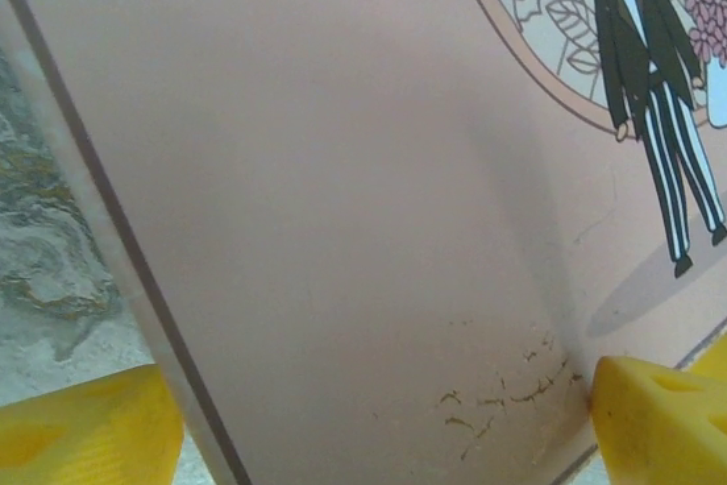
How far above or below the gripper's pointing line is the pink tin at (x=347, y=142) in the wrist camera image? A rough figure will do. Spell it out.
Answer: five centimetres up
